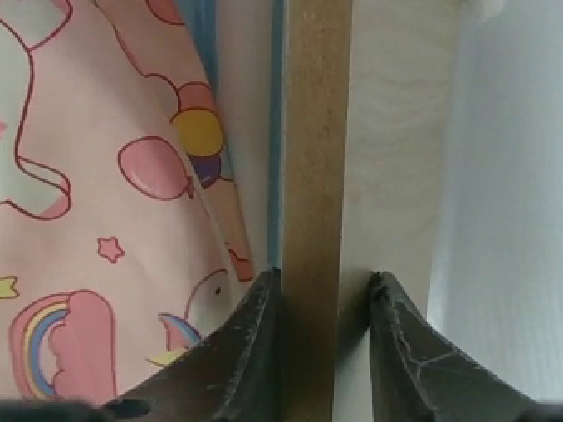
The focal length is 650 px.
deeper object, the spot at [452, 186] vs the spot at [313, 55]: the spot at [452, 186]
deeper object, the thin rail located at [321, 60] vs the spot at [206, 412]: the thin rail located at [321, 60]
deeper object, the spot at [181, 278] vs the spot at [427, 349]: the spot at [181, 278]
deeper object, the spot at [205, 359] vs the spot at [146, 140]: the spot at [146, 140]
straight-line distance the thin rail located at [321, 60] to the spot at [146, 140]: 0.084 m
